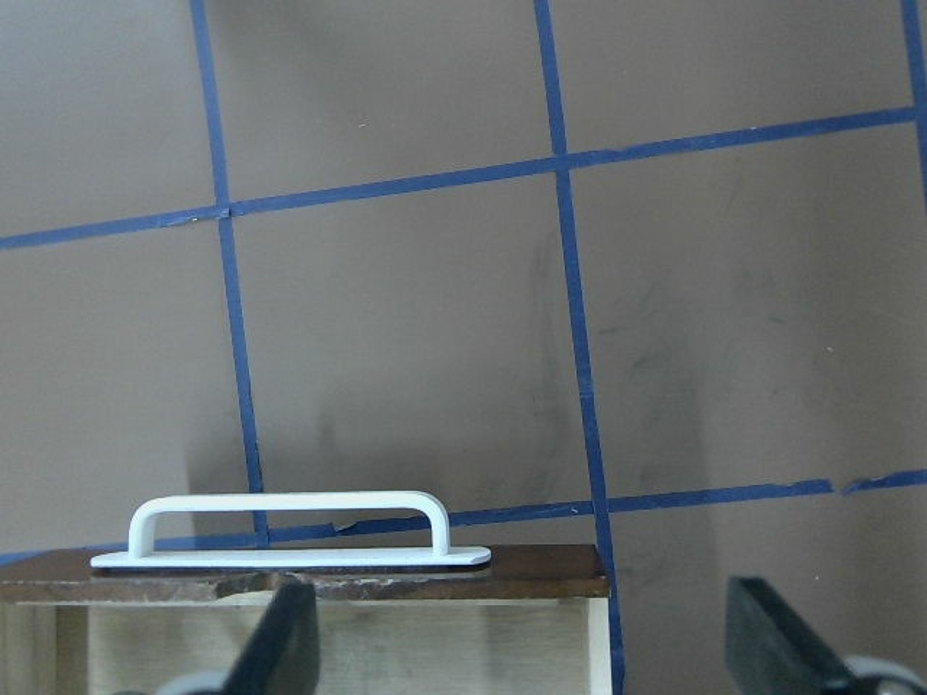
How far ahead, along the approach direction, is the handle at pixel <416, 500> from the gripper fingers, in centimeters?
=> 16.9 centimeters
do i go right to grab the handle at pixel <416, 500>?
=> No
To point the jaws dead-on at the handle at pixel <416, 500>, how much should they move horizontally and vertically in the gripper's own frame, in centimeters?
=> Left by 3.7 centimeters and down by 3.3 centimeters
